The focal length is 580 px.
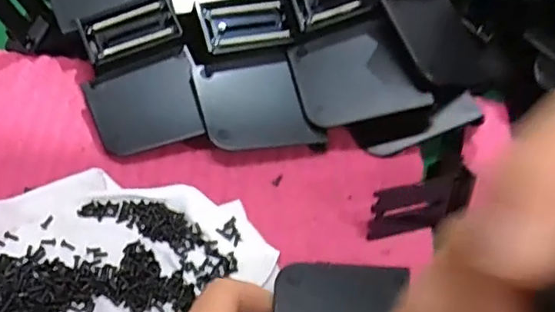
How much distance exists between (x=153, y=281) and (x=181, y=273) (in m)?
0.02

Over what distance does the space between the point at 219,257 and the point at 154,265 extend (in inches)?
1.40

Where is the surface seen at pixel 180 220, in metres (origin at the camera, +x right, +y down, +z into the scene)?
(-0.056, 0.036, 0.322)

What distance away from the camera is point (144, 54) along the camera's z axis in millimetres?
367

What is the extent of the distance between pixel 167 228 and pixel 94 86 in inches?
4.23

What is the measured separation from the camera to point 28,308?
0.27 meters

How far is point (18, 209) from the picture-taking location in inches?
12.38

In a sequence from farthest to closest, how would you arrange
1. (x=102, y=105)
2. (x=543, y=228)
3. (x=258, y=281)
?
(x=102, y=105) → (x=258, y=281) → (x=543, y=228)

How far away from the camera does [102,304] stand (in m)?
0.29

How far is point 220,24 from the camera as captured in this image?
37.1cm

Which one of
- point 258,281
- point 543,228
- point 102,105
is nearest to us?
point 543,228

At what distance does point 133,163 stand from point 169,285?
86 millimetres

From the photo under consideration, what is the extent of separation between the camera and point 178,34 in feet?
1.22

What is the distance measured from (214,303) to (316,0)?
0.21 meters

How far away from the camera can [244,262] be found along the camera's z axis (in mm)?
312

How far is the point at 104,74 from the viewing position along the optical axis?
360 millimetres

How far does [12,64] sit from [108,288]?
18.3cm

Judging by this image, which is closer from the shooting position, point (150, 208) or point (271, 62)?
point (150, 208)

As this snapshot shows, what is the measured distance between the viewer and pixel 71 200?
319 mm

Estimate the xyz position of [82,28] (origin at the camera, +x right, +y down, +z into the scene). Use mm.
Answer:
(-125, -80, 367)

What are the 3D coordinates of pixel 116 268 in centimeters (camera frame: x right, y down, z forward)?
(-8.8, 6.1, 30.1)
